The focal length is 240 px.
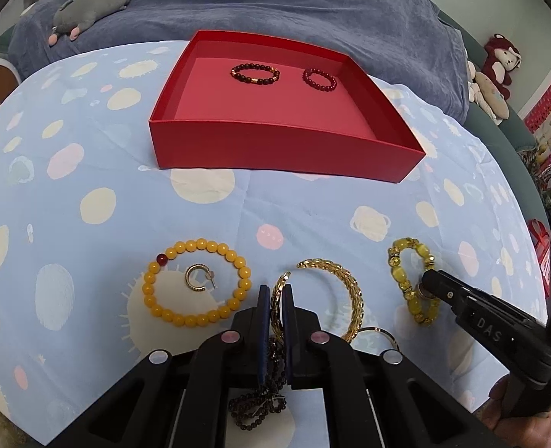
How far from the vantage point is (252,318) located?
0.300 ft

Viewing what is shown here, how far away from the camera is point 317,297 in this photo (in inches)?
5.94

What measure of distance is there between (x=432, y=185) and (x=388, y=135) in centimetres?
8.8

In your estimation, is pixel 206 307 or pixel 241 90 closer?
pixel 206 307

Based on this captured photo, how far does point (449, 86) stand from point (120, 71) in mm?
1363

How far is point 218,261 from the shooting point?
14.8 centimetres

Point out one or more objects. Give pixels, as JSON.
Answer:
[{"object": "grey plush toy", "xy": [88, 5]}, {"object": "red bead bracelet", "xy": [319, 78]}, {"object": "dark bead strand", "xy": [256, 406]}, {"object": "dark bead bracelet", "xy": [254, 73]}, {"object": "blue-covered sofa", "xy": [275, 16]}, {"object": "thin gold ring", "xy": [380, 330]}]

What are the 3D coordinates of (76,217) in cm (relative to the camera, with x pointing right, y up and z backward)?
(-15.4, 0.6, -13.4)

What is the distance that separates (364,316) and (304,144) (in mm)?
134

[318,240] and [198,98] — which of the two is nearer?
[318,240]

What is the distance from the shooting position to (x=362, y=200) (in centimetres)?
20.2

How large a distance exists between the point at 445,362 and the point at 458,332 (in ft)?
0.117

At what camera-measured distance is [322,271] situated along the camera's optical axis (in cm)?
16.1

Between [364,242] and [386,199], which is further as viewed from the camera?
[386,199]

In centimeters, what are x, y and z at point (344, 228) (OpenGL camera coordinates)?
(5.5, -0.4, -18.3)

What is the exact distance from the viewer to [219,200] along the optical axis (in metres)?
0.169

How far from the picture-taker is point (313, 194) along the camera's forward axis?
19.2 centimetres

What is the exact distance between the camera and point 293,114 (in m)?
0.243
